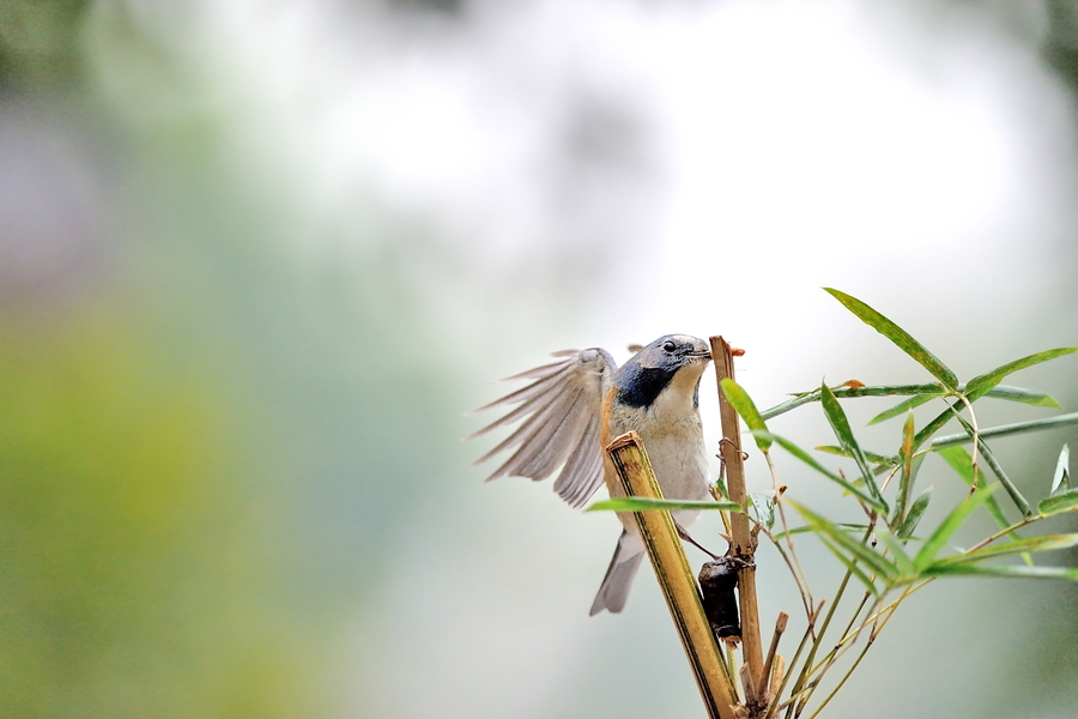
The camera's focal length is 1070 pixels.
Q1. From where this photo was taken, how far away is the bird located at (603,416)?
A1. Around 0.407 metres.

